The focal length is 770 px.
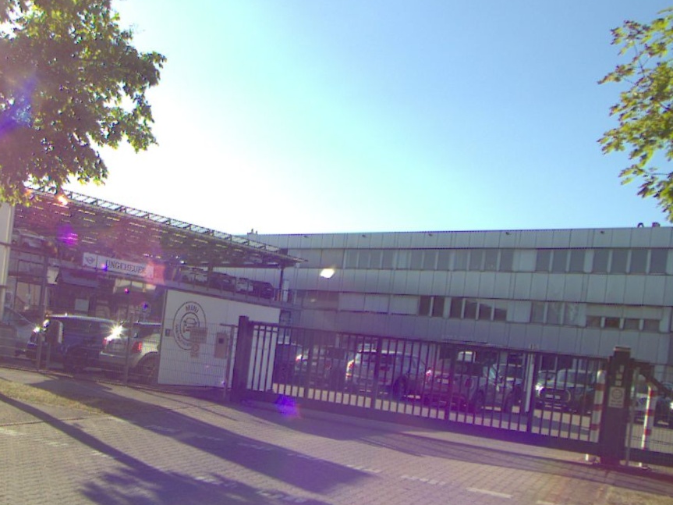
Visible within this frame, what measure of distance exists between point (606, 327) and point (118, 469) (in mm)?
52953

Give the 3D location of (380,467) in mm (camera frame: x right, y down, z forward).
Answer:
(552, 2643, 9887)

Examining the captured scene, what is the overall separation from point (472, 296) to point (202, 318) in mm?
46512

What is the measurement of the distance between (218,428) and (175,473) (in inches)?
148

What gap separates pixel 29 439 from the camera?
8.60m

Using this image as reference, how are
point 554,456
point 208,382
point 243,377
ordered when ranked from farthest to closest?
point 208,382 > point 243,377 > point 554,456

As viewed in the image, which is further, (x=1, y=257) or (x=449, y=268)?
(x=449, y=268)

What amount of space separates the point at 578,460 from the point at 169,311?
27.7 feet

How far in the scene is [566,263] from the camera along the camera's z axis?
193ft

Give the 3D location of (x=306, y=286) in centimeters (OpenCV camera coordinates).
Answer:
(-285, 296, 7087)

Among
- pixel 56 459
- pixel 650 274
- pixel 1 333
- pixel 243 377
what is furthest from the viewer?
pixel 650 274

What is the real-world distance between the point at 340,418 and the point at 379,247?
52.6 metres

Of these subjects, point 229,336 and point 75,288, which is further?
point 75,288

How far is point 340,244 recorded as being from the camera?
69.5 m

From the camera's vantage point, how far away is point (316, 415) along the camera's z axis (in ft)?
48.8

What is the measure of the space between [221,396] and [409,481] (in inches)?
325

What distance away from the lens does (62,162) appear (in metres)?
14.4

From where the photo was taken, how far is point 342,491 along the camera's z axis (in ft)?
26.3

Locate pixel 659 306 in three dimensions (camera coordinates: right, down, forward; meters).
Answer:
(20.40, 3.64, 54.87)

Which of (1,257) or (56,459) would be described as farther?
(1,257)

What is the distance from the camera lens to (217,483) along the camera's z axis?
7.67m

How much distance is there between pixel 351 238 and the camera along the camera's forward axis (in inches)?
2710

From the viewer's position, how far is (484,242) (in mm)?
62235
